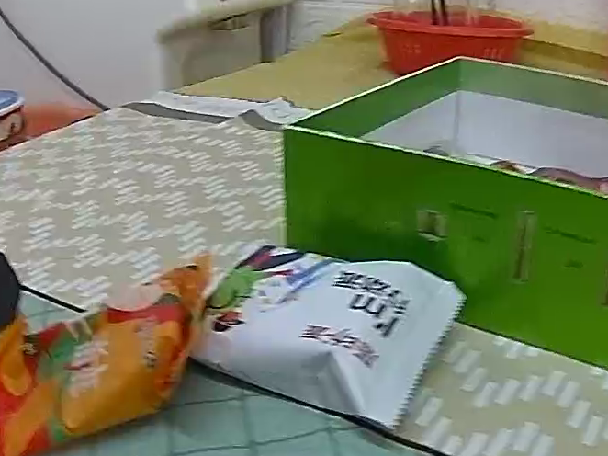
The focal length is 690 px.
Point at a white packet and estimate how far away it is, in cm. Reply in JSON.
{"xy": [324, 331], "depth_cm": 23.2}
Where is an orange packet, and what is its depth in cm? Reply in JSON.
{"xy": [105, 368], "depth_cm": 22.4}
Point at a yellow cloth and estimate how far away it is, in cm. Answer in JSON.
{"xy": [340, 65], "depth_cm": 74.4}
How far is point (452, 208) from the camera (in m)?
0.256
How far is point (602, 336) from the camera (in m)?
0.240
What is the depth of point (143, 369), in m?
0.218
